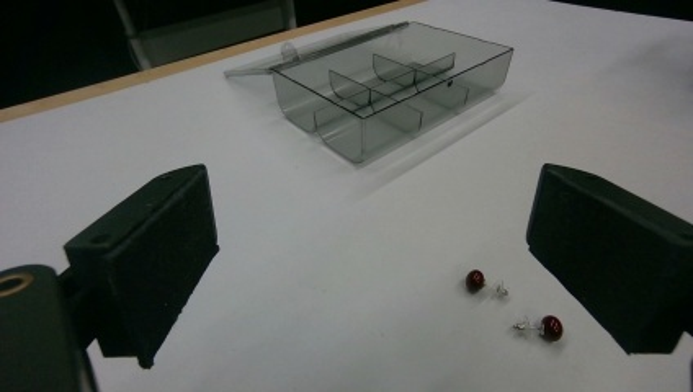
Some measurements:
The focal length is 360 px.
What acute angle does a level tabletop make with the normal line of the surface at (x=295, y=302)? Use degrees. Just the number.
90
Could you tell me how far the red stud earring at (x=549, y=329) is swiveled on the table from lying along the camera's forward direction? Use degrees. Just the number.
55
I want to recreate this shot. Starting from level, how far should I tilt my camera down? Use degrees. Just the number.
41
